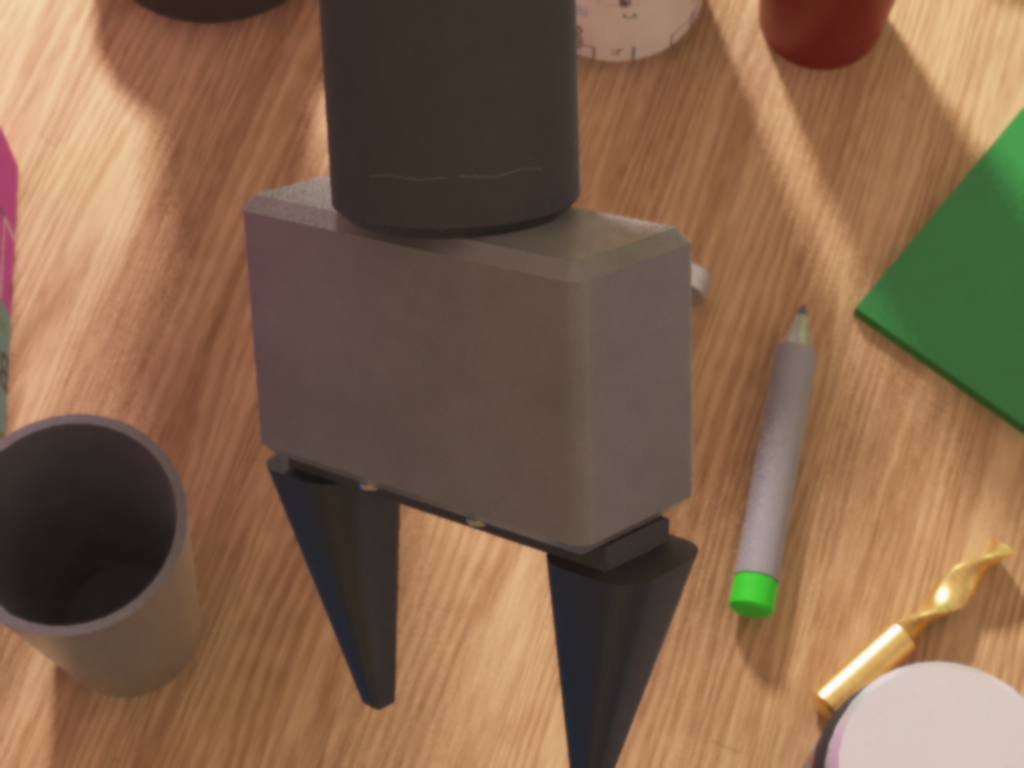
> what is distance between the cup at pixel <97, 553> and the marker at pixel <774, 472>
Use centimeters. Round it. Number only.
23
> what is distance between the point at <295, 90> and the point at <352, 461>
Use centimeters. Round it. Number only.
33
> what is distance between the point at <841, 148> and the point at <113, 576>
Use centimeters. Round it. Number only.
30
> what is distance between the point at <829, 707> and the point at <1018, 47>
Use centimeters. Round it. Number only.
27
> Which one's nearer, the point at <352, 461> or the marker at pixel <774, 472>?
point at <352, 461>
